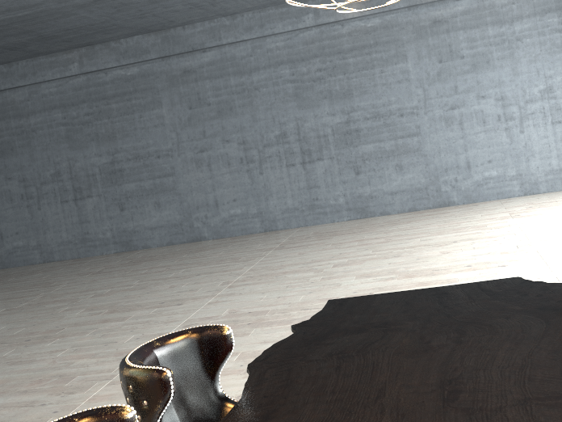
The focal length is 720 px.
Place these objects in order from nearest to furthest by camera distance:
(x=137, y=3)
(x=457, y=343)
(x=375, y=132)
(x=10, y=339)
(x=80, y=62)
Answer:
1. (x=457, y=343)
2. (x=10, y=339)
3. (x=137, y=3)
4. (x=375, y=132)
5. (x=80, y=62)

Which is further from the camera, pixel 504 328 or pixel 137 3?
pixel 137 3

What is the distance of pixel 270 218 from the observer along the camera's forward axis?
1434 cm

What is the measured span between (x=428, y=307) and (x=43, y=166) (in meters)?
13.6

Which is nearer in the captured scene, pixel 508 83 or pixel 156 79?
pixel 508 83

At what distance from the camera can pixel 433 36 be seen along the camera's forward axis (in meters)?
13.2

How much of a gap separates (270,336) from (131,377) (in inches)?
172

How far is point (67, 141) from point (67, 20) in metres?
3.78

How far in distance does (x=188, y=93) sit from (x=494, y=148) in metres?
6.06

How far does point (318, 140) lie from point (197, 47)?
9.96 ft

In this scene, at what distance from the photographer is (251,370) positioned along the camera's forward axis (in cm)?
260

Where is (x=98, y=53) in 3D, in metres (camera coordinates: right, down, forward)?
(-3.76, -3.22, 14.50)

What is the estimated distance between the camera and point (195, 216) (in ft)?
48.1

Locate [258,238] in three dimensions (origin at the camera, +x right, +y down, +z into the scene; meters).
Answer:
(-0.42, 0.51, 13.67)

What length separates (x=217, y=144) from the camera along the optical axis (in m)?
14.4

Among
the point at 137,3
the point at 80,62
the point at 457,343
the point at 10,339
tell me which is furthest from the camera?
the point at 80,62

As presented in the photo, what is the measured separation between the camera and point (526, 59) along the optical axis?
1293cm

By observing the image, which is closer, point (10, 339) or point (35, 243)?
point (10, 339)

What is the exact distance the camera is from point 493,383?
2.10m

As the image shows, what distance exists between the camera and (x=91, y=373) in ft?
20.8

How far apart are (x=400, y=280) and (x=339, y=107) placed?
642 cm

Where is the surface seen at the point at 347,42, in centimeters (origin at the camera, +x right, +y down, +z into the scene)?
(128, -323, 1357)

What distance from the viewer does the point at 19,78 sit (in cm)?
1494
